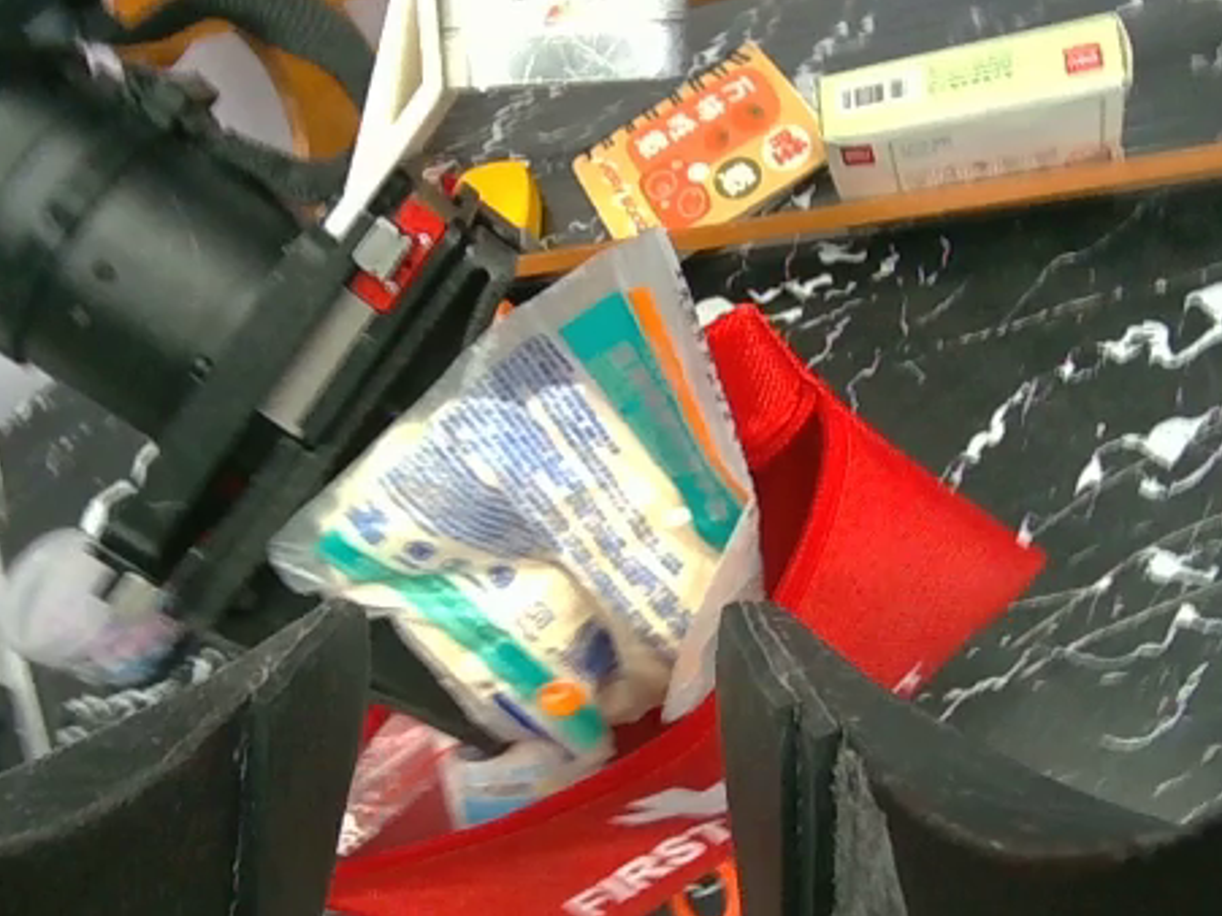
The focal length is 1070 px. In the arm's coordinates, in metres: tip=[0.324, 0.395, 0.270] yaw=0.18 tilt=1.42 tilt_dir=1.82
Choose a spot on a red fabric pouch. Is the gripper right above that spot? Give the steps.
Red fabric pouch: pixel (881, 556)
Spot straight below the gripper: (853, 898)
Gap right in the picture ≈ 0.040 m
Gap up in the picture ≈ 0.036 m
Picture right, in the arm's axes = (cos(yaw), sin(yaw)) = (cos(0.18), sin(0.18)) = (0.984, 0.179)
Picture up, in the arm's axes = (-sin(yaw), cos(yaw)) = (-0.179, 0.984)
Move = gap right × picture right + gap up × picture up = 0.040 × (0.984, 0.179) + 0.036 × (-0.179, 0.984) = (0.033, 0.043) m
New position = tip + move = (0.324, 0.395) + (0.033, 0.043) = (0.357, 0.438) m
Length of the move = √(0.033² + 0.043²) = 0.054 m
Lined up (within 0.02 m)? 0.054 ≥ 0.02, so no
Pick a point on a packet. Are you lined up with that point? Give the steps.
Packet: pixel (551, 527)
Spot straight below the gripper: (853, 898)
Gap right in the picture ≈ -0.016 m
Gap up in the picture ≈ 0.036 m
Picture right, in the arm's axes = (cos(yaw), sin(yaw)) = (cos(0.18), sin(0.18)) = (0.984, 0.179)
Picture up, in the arm's axes = (-sin(yaw), cos(yaw)) = (-0.179, 0.984)
Move = gap right × picture right + gap up × picture up = -0.016 × (0.984, 0.179) + 0.036 × (-0.179, 0.984) = (-0.022, 0.033) m
New position = tip + move = (0.324, 0.395) + (-0.022, 0.033) = (0.302, 0.428) m
Length of the move = √((-0.022)² + 0.033²) = 0.040 m
Lined up (within 0.02 m)? 0.040 ≥ 0.02, so no
